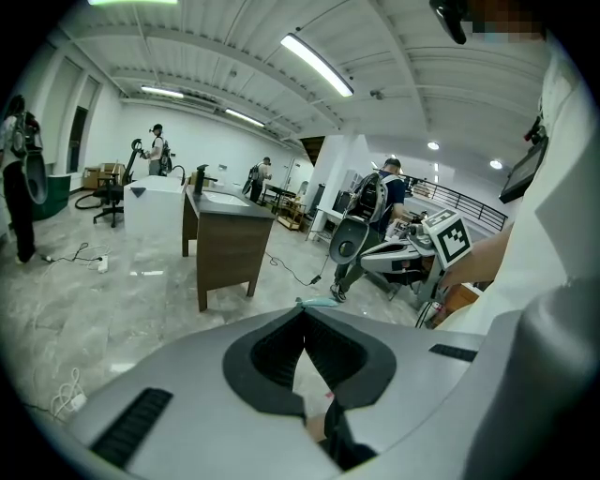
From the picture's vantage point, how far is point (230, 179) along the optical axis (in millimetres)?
4457

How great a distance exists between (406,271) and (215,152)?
5375mm

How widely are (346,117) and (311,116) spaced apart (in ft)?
3.03

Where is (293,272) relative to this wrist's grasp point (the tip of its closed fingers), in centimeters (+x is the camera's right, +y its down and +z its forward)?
(-9.0, 35.9, 162.8)

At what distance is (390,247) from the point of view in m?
0.26

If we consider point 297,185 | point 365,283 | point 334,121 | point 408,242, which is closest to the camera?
point 408,242

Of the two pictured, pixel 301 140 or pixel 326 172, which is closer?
pixel 326 172

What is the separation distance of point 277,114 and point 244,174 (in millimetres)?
2339

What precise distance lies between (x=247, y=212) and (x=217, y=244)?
0.25 metres

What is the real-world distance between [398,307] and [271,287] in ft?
5.84

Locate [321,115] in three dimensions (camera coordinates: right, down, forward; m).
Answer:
(0.457, -2.746, 2.537)

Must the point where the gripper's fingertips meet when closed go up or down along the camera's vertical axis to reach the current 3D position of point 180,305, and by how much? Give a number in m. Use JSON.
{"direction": "down", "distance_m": 0.415}

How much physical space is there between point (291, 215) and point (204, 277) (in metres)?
3.09

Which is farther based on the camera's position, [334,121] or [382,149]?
[382,149]

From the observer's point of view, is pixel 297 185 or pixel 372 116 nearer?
pixel 372 116

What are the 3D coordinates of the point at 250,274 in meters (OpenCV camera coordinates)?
(-0.372, 0.262, 1.013)

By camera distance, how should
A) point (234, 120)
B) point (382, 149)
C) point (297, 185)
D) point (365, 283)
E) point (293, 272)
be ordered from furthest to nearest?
point (297, 185)
point (382, 149)
point (234, 120)
point (365, 283)
point (293, 272)

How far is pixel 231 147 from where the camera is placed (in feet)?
12.95

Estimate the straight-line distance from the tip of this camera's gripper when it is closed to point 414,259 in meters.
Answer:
0.20

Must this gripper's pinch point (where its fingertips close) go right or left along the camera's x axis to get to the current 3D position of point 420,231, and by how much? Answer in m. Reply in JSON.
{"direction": "right", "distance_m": 0.208}

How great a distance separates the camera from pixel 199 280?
2.366 feet

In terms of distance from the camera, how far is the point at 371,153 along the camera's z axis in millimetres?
4637

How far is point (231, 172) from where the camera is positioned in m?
4.36

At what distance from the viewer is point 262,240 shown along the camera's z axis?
0.95 meters

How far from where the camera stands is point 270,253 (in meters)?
1.97

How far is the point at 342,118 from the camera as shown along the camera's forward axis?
2627 mm

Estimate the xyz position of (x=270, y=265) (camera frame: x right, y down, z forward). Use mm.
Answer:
(-368, 325, 1699)
